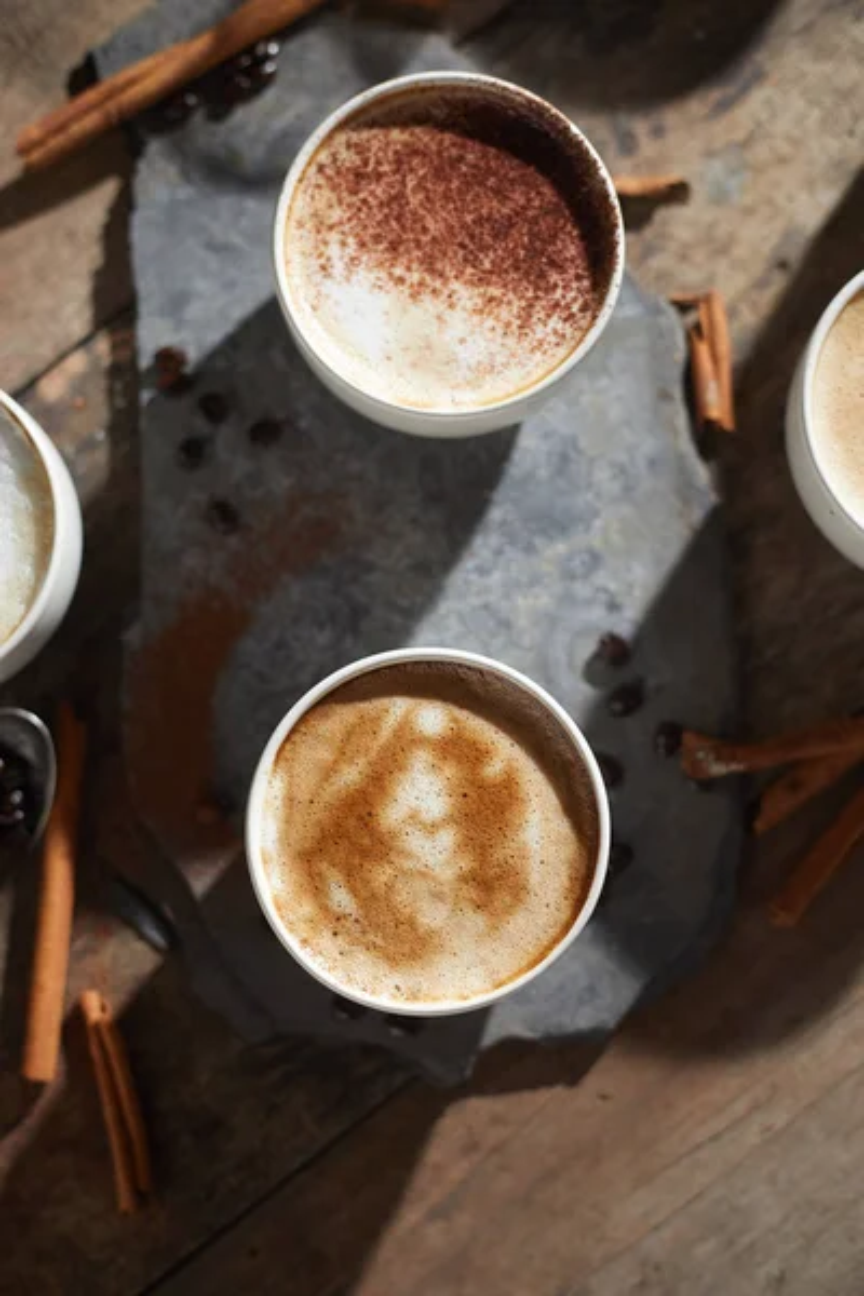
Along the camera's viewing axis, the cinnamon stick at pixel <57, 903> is 47.6 cm out.
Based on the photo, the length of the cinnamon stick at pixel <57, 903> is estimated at 8.5 cm.
